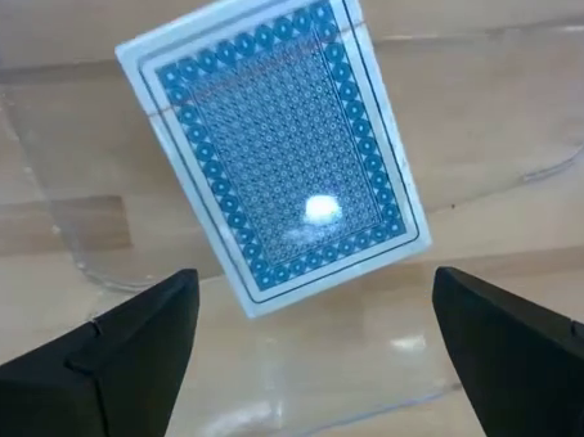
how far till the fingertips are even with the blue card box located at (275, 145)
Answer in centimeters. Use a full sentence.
The axial distance from the jaws to the blue card box located at (275, 145) is 2.3cm.
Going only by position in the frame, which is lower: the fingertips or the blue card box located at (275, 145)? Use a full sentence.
The fingertips are lower in the frame.
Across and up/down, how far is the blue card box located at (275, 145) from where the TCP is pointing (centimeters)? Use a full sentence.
The gripper is lined up with the blue card box located at (275, 145) once it moves 1.2cm to the left and 3.2cm up.
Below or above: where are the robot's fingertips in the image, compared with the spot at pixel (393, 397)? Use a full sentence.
The robot's fingertips appear above the spot at pixel (393, 397) in the image.
